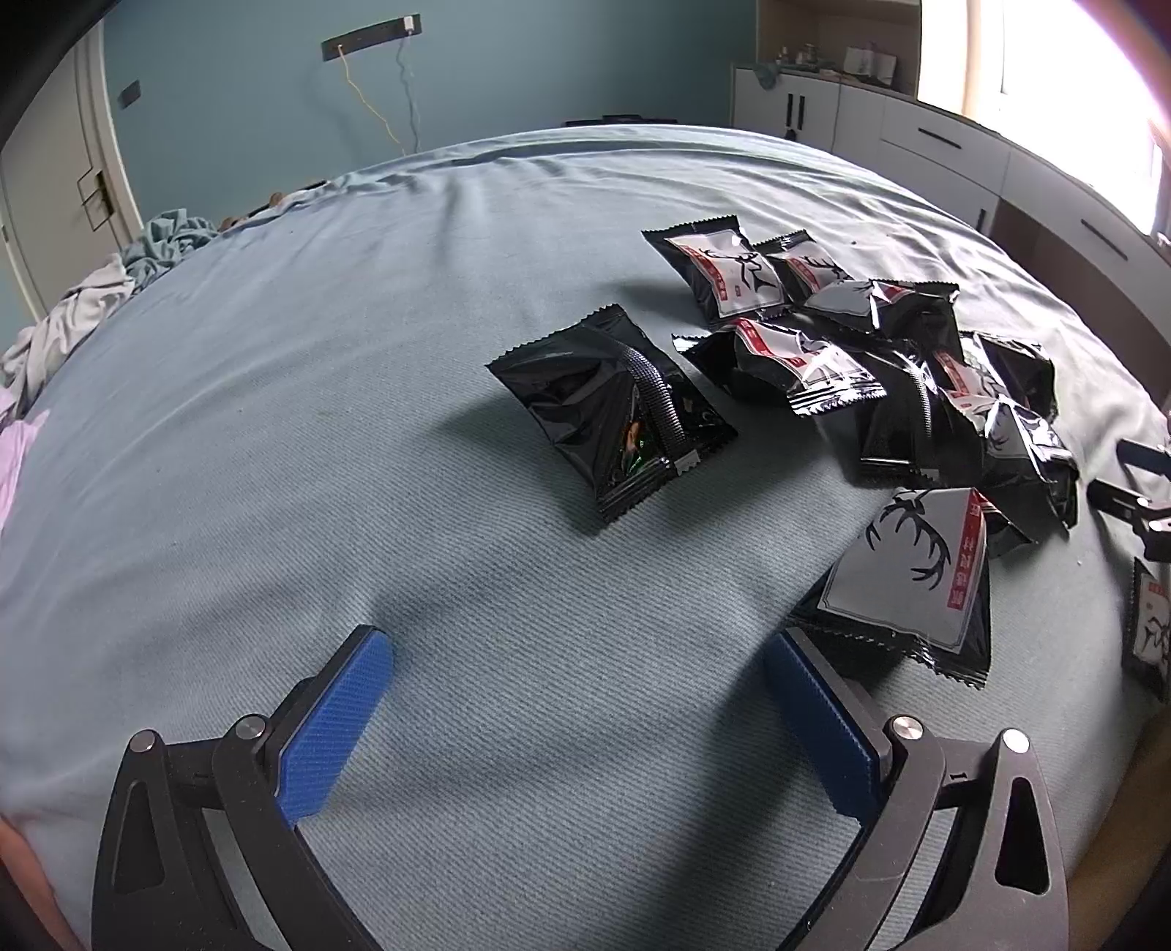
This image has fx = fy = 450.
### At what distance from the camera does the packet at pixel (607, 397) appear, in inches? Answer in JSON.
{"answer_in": 5.4}

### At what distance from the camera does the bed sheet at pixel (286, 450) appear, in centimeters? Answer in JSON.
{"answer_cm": 15.5}

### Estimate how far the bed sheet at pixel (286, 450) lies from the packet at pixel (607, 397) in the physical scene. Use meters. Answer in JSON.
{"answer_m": 0.130}

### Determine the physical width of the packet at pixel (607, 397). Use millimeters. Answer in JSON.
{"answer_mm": 48}

